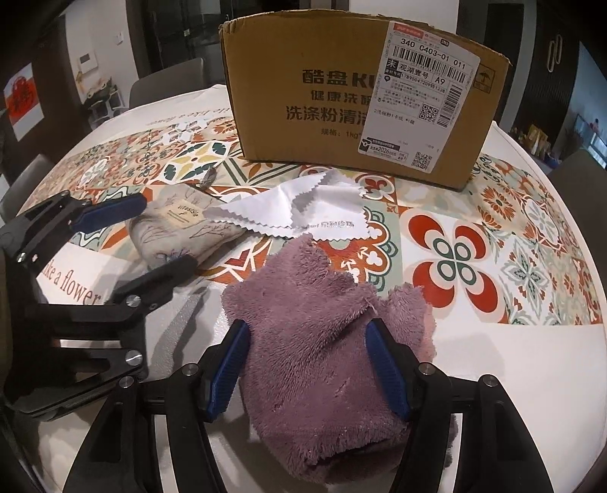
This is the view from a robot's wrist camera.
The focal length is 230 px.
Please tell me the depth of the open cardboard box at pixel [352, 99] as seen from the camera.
Around 147 millimeters
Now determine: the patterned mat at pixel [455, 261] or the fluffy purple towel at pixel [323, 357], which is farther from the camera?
The patterned mat
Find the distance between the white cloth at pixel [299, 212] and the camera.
Around 172 millimeters
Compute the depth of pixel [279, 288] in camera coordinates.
Around 128 millimeters
